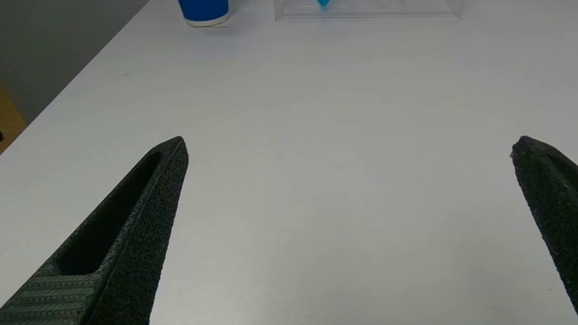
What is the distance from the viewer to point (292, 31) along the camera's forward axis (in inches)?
20.28

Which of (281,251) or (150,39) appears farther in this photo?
(150,39)

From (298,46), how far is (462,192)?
0.276m

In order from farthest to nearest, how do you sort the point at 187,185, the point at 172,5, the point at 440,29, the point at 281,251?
the point at 172,5, the point at 440,29, the point at 187,185, the point at 281,251

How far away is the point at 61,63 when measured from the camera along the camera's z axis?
34.82 inches

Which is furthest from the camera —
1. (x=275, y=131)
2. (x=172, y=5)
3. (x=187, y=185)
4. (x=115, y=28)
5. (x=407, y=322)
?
(x=115, y=28)

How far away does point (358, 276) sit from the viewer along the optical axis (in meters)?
0.241

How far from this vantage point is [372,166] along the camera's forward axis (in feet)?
1.028

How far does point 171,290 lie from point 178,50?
1.087ft

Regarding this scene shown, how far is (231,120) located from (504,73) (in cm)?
27.7

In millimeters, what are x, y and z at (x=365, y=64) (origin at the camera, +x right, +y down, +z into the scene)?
(83, -105, 436)

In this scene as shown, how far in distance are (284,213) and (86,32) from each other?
28.58 inches

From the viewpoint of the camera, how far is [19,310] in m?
0.070

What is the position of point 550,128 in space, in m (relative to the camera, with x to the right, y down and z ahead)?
(0.220, -0.029, 0.330)

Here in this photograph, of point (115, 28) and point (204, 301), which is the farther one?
point (115, 28)

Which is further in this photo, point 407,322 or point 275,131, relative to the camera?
point 275,131

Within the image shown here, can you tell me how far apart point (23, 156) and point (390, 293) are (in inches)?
12.51

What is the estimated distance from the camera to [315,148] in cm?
33.5

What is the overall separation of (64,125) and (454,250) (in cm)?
35.0

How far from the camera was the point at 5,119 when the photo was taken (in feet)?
5.911

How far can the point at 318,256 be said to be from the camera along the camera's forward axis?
255 mm

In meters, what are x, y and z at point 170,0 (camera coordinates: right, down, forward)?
(-0.181, -0.249, 0.642)

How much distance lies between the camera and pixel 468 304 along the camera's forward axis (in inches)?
8.69
